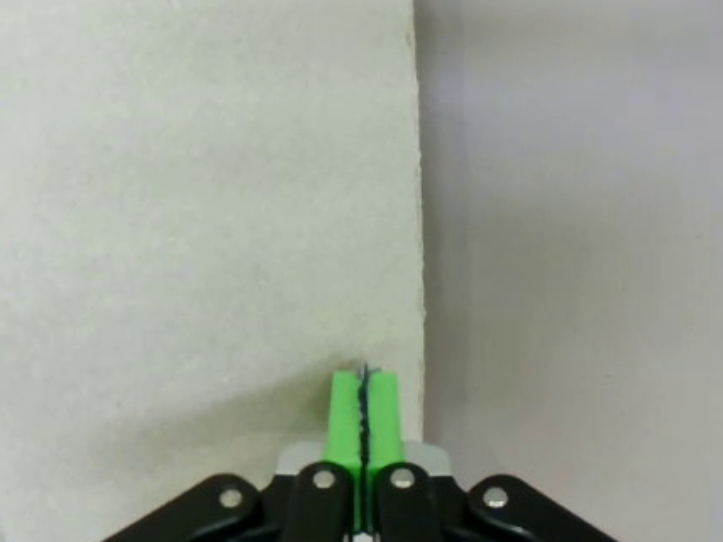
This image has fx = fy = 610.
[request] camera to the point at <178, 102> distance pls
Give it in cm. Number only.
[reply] 11.7
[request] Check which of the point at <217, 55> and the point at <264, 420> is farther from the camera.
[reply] point at <264, 420>
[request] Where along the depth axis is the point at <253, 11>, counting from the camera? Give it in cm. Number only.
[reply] 12.0
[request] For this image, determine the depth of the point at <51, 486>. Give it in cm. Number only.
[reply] 12.2
